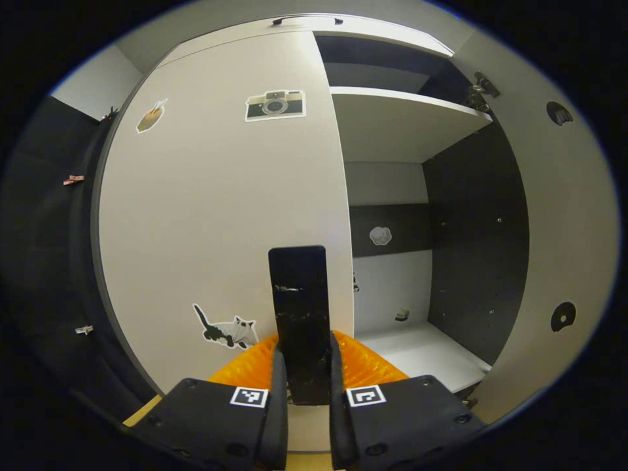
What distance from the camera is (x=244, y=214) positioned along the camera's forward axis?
142 mm

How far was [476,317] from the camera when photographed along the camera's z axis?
0.27 metres

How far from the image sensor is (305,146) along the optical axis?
141 mm

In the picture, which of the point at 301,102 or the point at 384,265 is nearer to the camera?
the point at 301,102

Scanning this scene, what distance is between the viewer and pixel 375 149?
0.36 metres

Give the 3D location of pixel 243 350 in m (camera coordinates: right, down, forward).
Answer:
(-0.058, 0.108, 0.145)

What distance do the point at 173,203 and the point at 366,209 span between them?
377mm

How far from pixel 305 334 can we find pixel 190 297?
102 millimetres

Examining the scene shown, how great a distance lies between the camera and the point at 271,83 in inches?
5.49

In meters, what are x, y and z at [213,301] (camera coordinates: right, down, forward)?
(-0.077, 0.058, 0.143)

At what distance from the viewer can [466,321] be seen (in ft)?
0.98

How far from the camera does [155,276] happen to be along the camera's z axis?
0.466 ft

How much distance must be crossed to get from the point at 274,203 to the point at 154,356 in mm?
232

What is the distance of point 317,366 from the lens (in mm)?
108

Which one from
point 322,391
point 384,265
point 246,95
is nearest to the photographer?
point 322,391

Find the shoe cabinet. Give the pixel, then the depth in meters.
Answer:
(405, 118), 0.227 meters

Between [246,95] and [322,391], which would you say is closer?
[322,391]

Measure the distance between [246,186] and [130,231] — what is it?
0.13 m
